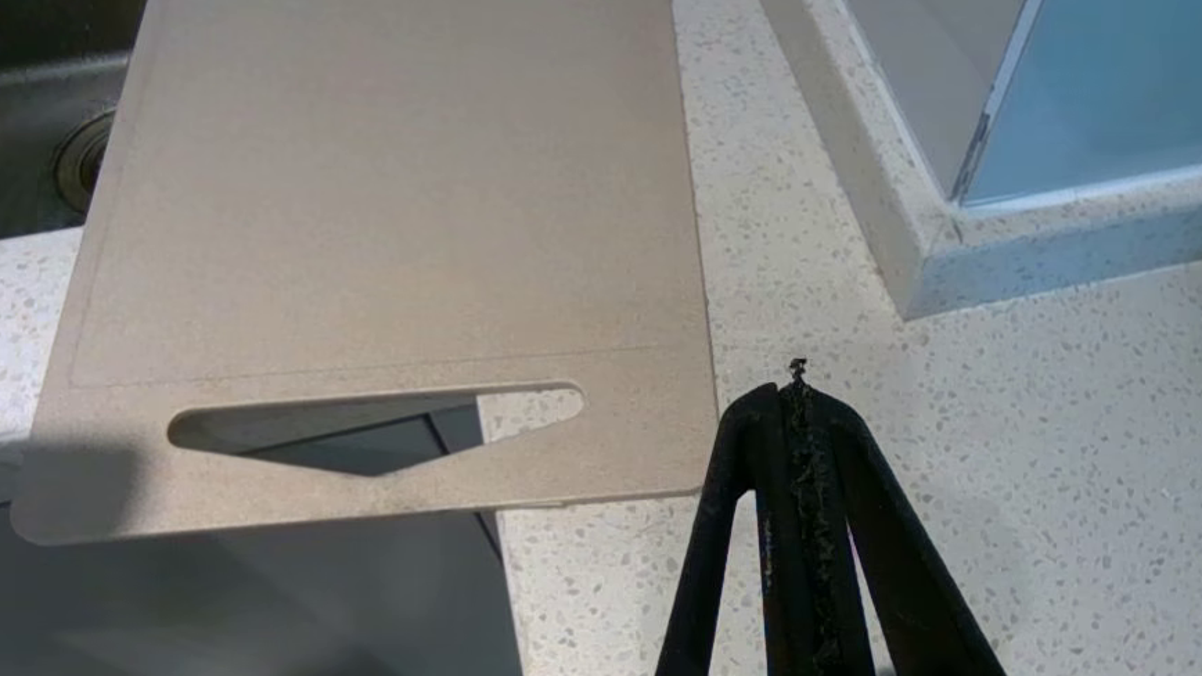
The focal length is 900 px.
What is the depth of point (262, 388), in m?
0.332
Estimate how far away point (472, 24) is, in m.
0.438
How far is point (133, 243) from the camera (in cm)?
36.3
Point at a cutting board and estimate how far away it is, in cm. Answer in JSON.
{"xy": [391, 223], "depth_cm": 37.4}
